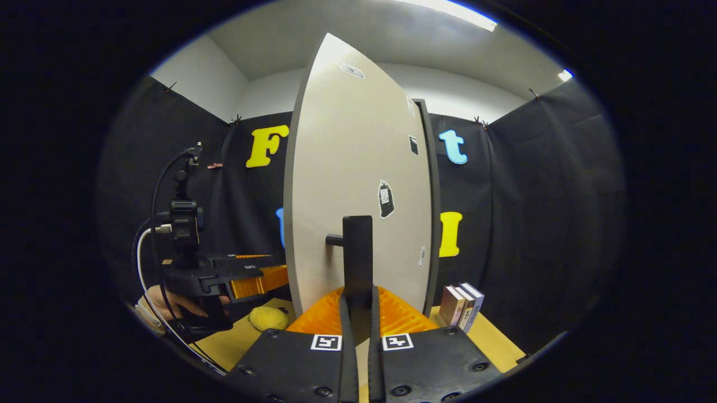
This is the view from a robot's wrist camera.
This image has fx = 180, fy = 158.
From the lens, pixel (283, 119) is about 901 mm away.
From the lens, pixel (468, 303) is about 395 mm away.
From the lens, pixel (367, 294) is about 116 mm away.
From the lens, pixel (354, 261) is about 114 mm away.
